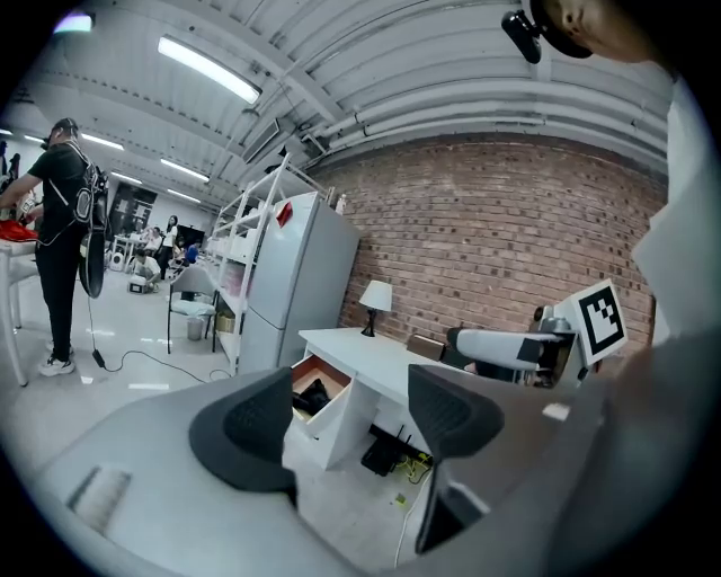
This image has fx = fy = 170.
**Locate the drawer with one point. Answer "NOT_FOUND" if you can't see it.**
(x=330, y=415)

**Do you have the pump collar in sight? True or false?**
False

